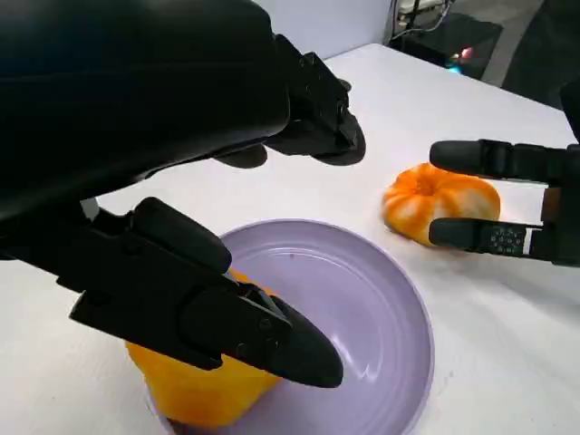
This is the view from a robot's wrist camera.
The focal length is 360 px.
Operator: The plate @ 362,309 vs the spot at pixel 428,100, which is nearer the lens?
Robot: The plate @ 362,309
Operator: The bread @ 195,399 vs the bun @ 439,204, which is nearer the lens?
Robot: The bread
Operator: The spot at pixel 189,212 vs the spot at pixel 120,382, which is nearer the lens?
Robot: The spot at pixel 120,382
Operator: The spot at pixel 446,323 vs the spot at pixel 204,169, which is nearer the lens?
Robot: The spot at pixel 446,323
